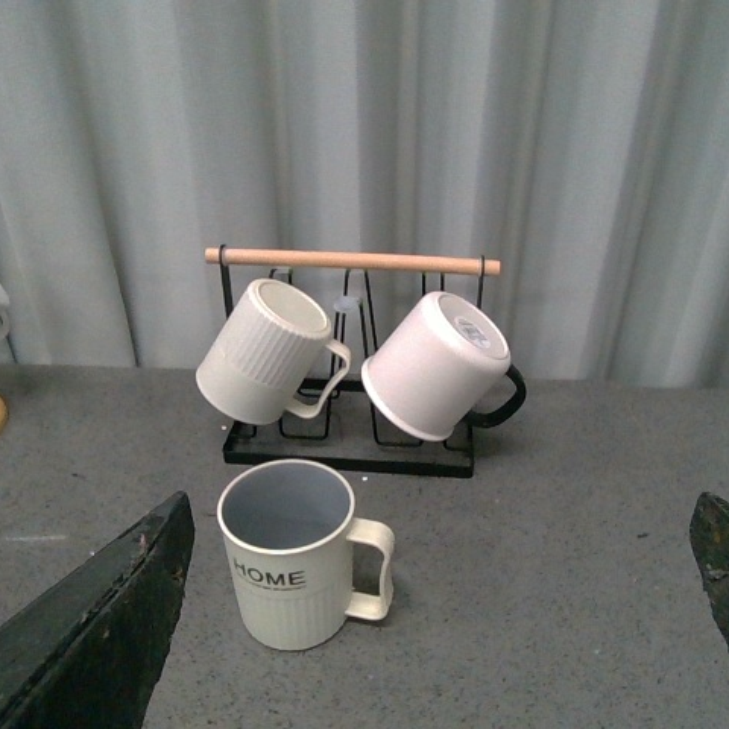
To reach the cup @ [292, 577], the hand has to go left.
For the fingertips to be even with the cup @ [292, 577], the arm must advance 17cm.
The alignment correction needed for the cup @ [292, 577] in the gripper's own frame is 6cm left and 21cm down.
